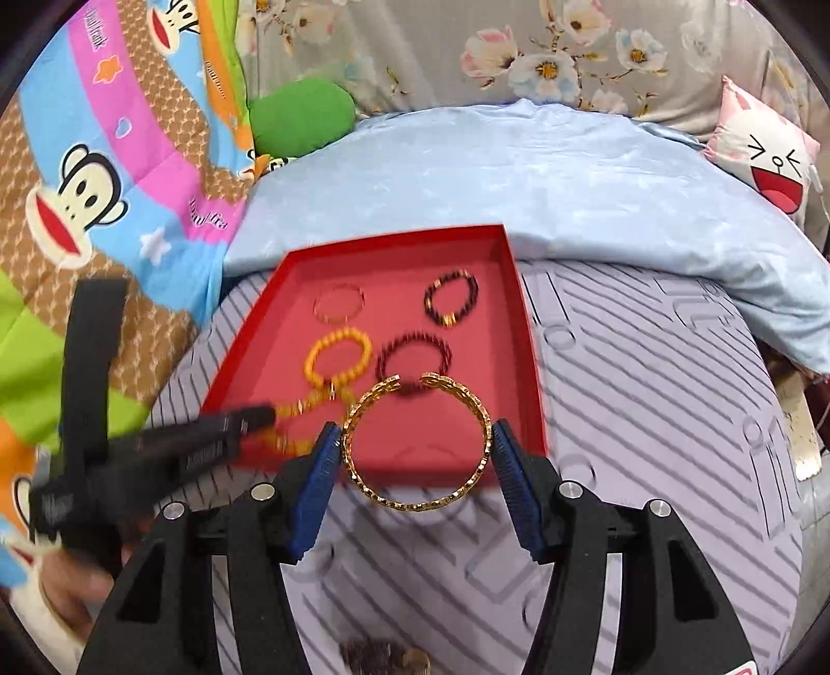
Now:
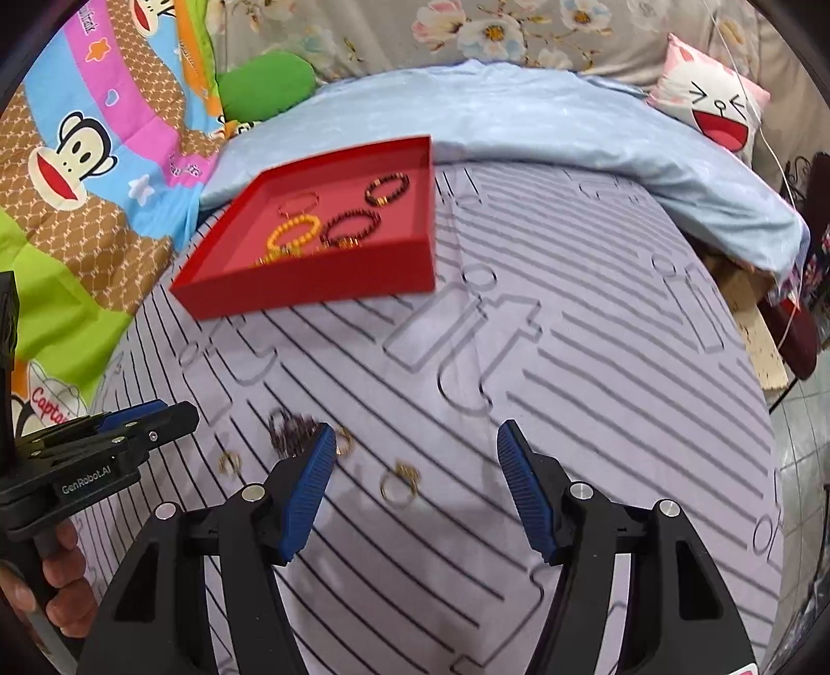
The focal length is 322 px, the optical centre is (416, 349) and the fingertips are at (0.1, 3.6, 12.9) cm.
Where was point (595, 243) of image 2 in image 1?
[695, 411]
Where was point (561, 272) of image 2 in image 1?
[661, 464]
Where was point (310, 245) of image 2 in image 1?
[362, 384]
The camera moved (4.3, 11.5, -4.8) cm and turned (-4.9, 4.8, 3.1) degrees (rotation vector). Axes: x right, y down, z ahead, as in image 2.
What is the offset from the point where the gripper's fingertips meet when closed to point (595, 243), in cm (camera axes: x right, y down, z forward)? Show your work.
Same point in image 1: (695, 411)
Lens distortion: too large to triangulate
Estimated depth ~ 24.6 cm
Right of the camera ~ 16.1 cm
Down from the camera ~ -9.5 cm
Offset = (right, down, depth) - fingertips = (16.1, -9.5, 24.6) - (0.1, 3.6, 12.9) = (16.0, -13.1, 11.7) cm
Between the fingers? no
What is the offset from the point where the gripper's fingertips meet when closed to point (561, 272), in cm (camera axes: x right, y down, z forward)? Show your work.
Same point in image 1: (661, 464)
Lens distortion: too large to triangulate
Estimated depth ~ 23.0 cm
Right of the camera ~ 11.4 cm
Down from the camera ~ -6.0 cm
Offset = (right, down, depth) - fingertips = (11.4, -6.0, 23.0) - (0.1, 3.6, 12.9) = (11.3, -9.6, 10.1) cm
Between the fingers? no
